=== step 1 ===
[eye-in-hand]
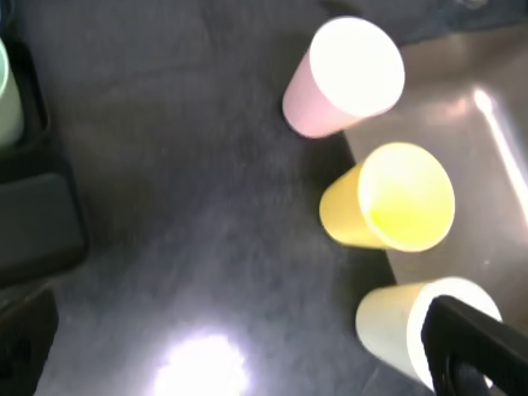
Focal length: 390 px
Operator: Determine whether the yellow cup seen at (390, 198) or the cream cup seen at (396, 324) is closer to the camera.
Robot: the cream cup
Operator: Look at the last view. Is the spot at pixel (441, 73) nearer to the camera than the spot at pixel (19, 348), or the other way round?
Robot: the spot at pixel (19, 348)
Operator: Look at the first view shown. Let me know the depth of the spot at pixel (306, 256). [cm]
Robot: 33.9 cm
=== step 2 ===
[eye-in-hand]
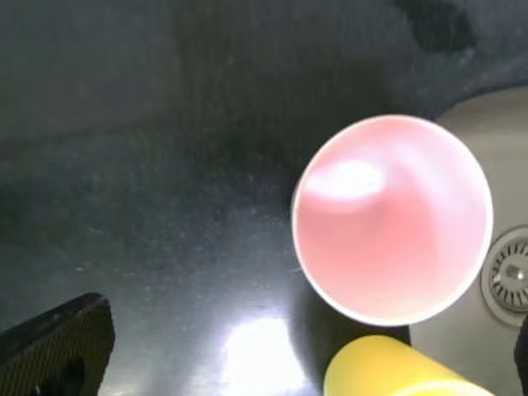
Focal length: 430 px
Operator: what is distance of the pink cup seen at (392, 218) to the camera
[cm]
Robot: 21.0 cm
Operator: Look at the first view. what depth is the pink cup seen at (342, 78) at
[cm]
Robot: 30.6 cm
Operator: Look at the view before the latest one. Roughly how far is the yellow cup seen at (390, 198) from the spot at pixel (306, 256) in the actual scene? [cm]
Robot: 8.3 cm
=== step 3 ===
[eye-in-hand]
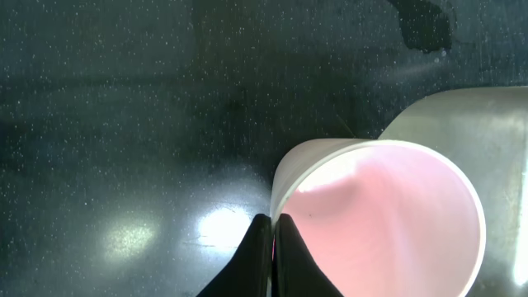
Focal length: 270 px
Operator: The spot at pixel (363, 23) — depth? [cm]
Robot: 17.0 cm
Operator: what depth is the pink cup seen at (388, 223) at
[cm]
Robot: 12.0 cm
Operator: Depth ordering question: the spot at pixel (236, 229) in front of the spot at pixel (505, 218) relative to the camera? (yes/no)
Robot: yes
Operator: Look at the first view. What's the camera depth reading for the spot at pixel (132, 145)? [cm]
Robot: 30.9 cm
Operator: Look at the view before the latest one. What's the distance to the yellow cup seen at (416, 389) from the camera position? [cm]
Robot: 15.4 cm
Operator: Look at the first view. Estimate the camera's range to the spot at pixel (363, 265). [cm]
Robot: 35.4 cm
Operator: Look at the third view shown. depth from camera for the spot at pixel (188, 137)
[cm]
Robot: 16.0 cm
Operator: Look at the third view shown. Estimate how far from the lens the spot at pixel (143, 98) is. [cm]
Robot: 15.3 cm
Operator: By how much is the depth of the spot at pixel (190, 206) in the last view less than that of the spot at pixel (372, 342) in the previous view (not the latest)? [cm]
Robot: 6.0 cm
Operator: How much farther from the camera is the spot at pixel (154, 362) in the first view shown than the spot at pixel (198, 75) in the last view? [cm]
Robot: 12.6 cm
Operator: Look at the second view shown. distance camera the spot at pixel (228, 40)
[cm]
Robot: 23.1 cm
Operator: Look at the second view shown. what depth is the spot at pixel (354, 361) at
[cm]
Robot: 20.9 cm
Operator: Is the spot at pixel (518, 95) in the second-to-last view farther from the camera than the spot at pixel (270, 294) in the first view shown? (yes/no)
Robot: no
